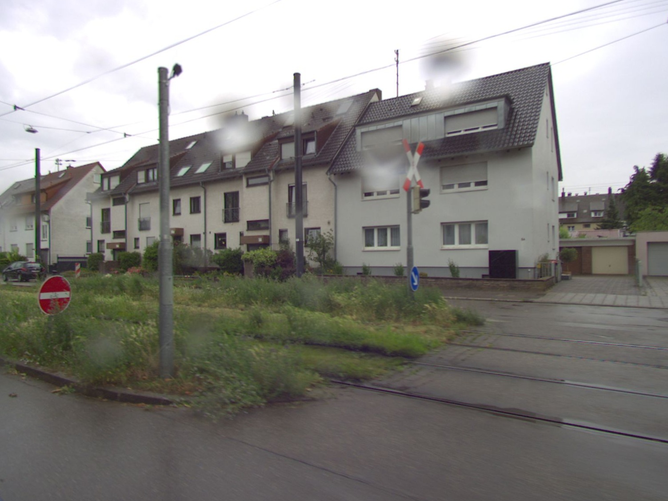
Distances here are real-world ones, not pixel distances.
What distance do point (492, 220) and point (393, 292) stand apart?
12314 mm

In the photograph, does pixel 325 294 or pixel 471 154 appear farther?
pixel 471 154

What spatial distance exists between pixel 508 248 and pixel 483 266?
1373 millimetres

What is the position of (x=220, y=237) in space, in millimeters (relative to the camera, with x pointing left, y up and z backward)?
(8126, 933, -31296)

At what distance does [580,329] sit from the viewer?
28.8 ft

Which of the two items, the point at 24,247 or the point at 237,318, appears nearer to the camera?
the point at 237,318

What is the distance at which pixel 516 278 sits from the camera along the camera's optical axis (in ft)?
64.9

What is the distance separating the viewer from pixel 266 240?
27.7 meters

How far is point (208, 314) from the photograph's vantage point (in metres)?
11.7

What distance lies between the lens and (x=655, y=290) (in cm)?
1681

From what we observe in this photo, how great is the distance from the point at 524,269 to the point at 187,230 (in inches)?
921

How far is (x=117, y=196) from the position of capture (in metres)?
36.5

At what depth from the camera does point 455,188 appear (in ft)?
73.3

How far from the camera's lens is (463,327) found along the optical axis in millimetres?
9196

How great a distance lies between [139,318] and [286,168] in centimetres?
1837

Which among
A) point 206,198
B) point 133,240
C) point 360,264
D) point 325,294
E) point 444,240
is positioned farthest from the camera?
point 133,240

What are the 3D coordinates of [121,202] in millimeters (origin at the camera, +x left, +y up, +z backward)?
(18736, 4118, -38217)

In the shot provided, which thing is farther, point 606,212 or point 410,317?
point 606,212

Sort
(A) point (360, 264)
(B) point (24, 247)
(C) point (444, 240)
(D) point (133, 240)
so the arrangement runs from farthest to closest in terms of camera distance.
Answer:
(B) point (24, 247) → (D) point (133, 240) → (A) point (360, 264) → (C) point (444, 240)

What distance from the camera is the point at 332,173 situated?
25.1 metres

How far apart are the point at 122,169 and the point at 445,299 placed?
39.5 metres

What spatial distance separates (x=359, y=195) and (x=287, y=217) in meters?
5.28

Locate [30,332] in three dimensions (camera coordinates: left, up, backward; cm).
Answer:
(449, -117, -635)
